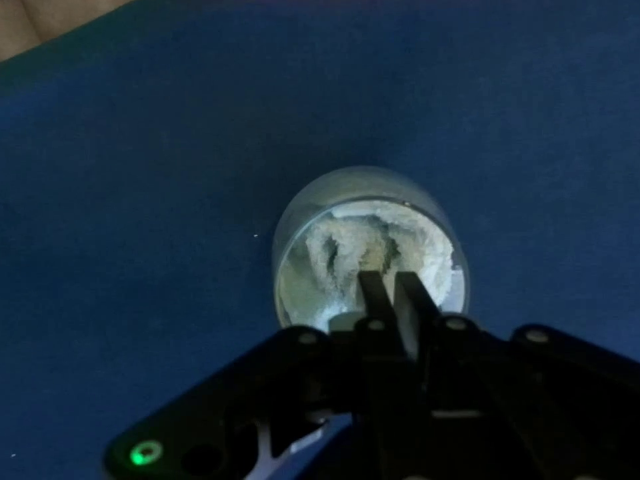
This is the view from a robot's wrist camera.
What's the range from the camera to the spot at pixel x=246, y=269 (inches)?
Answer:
Close to 11.5 inches.
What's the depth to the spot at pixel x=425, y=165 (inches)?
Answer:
About 10.8 inches.
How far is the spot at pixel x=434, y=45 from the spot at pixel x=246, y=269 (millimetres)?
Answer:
It's about 161 millimetres.
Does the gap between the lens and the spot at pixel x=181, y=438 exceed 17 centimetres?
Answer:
nope
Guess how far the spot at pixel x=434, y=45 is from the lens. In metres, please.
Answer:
That's 0.257 metres.
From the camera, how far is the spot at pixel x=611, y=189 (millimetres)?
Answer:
The depth is 273 millimetres.
